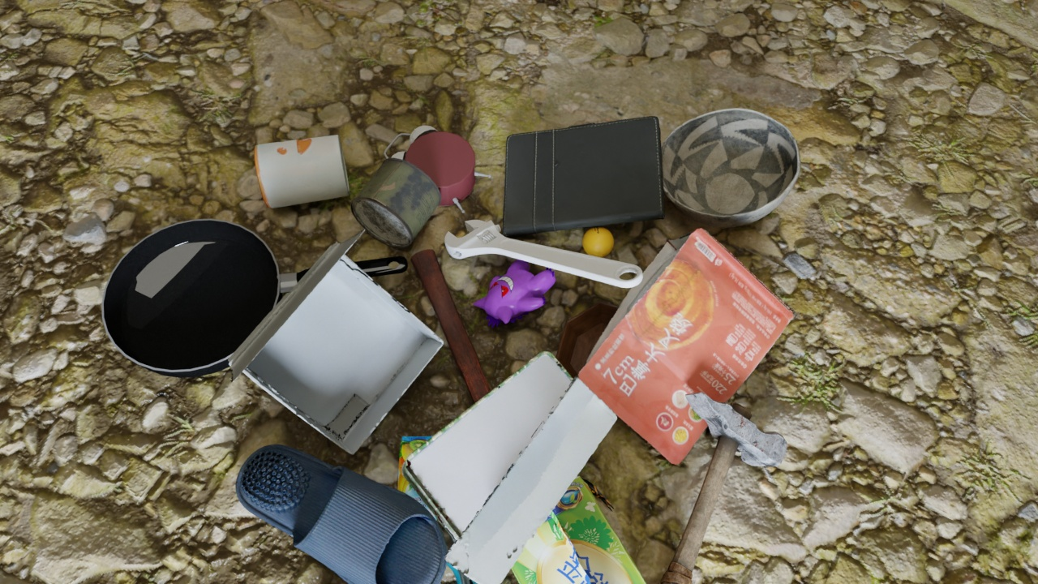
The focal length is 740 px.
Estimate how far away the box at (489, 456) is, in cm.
79.1
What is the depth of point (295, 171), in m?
0.921
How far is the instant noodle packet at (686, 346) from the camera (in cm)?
84.8
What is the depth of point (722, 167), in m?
0.938
